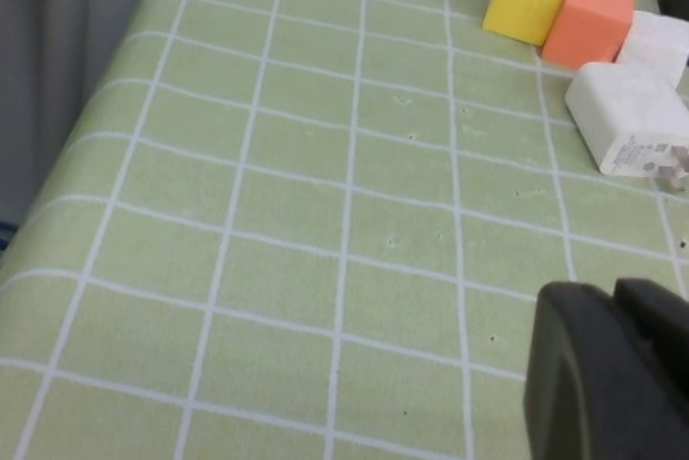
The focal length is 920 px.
Which side of the image, right or left, is nearer to the white charger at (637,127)?
=> right
If the goal is to get the white charger farther from the photo's vertical midline, should I tap its left or right side?
=> left
